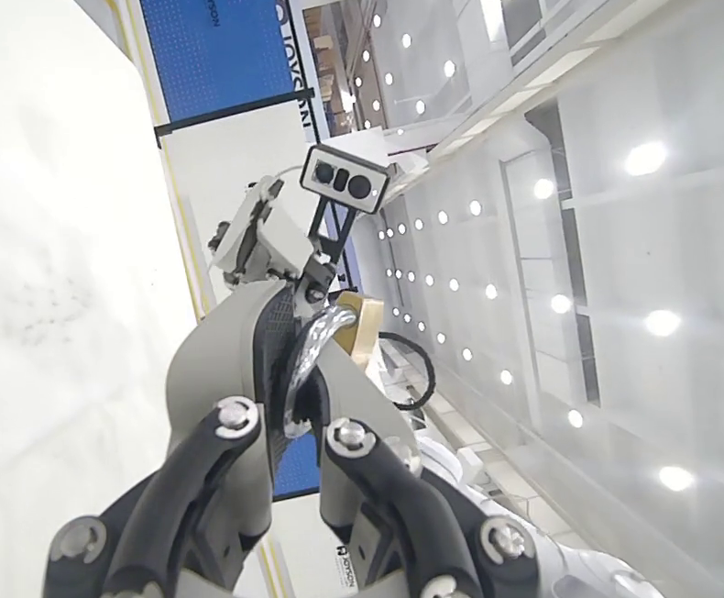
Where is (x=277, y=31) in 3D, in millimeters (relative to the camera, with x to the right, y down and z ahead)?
(-571, -1809, 2975)

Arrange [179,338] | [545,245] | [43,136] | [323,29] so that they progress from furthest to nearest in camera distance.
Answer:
1. [323,29]
2. [545,245]
3. [179,338]
4. [43,136]

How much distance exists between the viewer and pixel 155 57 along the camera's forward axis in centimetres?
291.7

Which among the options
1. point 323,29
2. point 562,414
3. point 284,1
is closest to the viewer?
point 284,1

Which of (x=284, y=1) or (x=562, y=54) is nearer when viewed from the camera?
(x=284, y=1)

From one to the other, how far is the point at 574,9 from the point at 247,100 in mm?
2925

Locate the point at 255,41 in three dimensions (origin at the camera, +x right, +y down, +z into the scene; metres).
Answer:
(-0.723, -1.751, 2.971)

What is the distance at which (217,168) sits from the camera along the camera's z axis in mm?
3086

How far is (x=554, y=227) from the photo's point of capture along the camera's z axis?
496.9 centimetres

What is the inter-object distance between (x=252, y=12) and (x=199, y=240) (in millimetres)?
1583

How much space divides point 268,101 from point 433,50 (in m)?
3.88

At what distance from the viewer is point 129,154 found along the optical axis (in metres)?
0.54

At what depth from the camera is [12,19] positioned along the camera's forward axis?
317 mm

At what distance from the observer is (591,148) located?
4442 millimetres

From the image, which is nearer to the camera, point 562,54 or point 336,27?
point 562,54

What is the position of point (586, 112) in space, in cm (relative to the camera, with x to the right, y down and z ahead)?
(208.5, -173.2, 439.5)

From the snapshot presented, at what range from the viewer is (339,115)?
751.6 cm

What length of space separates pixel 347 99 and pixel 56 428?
7.90m

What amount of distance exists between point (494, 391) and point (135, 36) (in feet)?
19.38

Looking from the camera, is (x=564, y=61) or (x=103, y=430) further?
(x=564, y=61)

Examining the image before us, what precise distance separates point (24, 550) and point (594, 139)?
16.577ft

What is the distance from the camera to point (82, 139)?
40.9 centimetres

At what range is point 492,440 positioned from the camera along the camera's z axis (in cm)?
659.8
